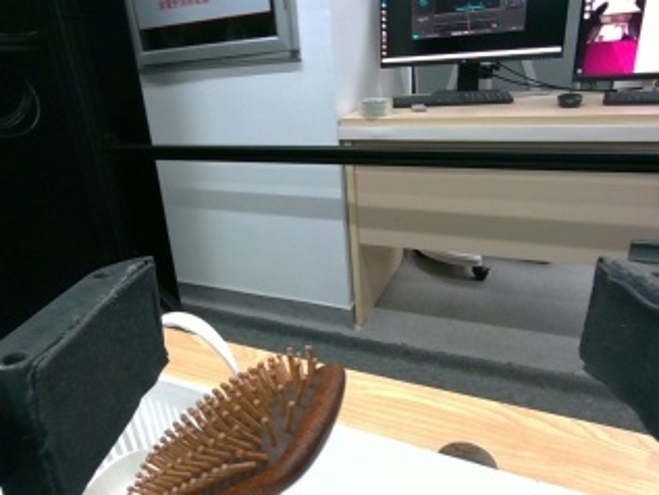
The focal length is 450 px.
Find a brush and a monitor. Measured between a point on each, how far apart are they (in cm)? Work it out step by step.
Brush: at (240, 448), depth ≈ 18.9 cm
Monitor: at (439, 30), depth ≈ 150.4 cm
Offset in the image plane ≈ 90.1 cm
Depth offset = 150.4 − 18.9 = 131.5 cm
Straight-line distance = √(offset in the image plane² + depth offset²) = √(90.1² + 131.5²) = 159.4 cm
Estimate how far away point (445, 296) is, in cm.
176.5
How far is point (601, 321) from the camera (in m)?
0.086
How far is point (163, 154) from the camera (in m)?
1.291
